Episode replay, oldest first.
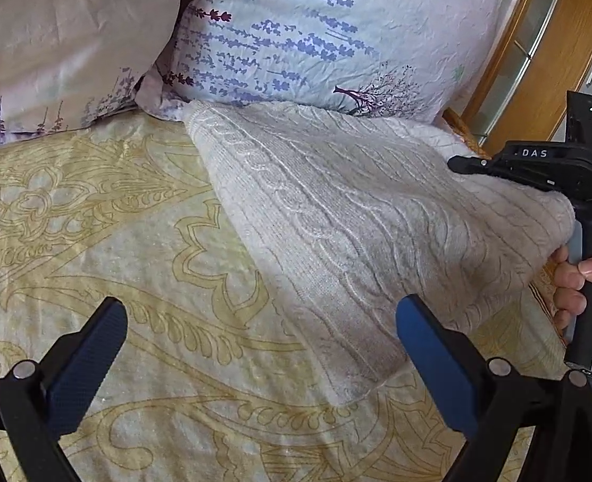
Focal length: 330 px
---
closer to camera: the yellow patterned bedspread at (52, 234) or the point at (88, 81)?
The yellow patterned bedspread at (52, 234).
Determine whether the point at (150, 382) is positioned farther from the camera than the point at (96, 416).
Yes.
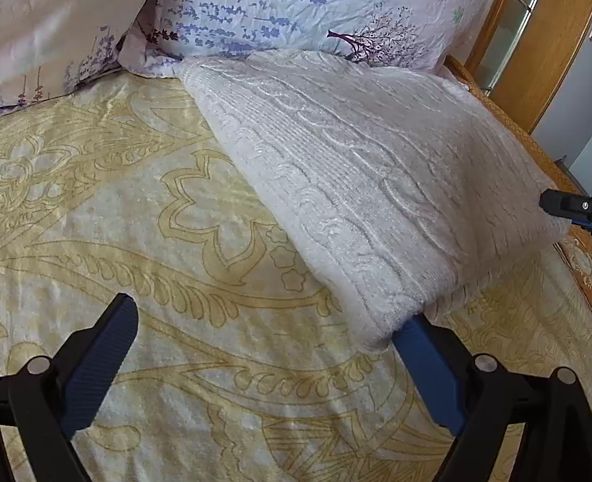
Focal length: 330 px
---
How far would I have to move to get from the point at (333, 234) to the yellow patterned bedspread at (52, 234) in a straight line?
13.3cm.
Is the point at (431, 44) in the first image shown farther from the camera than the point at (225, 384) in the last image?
Yes.
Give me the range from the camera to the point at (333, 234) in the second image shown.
12.9cm.
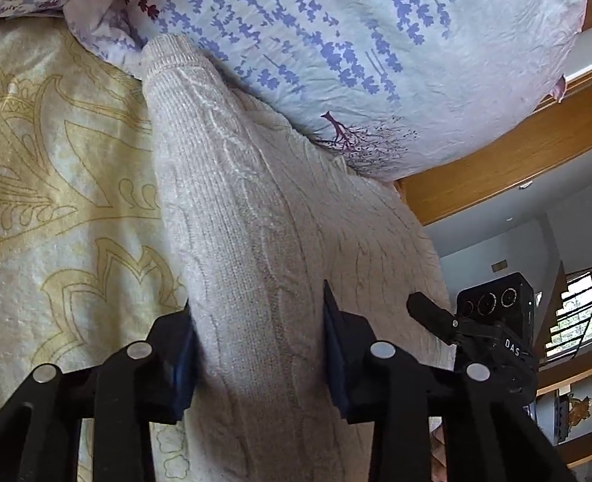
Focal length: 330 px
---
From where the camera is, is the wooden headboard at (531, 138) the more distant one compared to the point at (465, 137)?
Yes.
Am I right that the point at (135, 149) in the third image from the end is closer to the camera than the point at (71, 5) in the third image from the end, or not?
No.
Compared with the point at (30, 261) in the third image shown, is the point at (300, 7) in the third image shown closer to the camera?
No.
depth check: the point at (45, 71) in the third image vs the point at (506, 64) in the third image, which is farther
The point at (506, 64) in the third image.
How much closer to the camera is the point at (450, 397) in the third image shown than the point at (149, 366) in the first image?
5.6cm.
